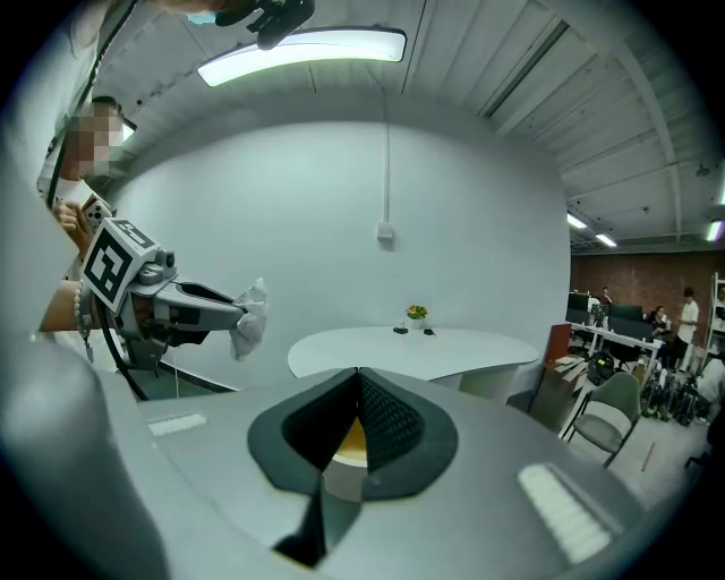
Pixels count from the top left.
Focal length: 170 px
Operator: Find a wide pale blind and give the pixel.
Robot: I can't spot any wide pale blind.
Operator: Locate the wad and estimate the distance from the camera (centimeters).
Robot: (249, 317), 18.4 cm
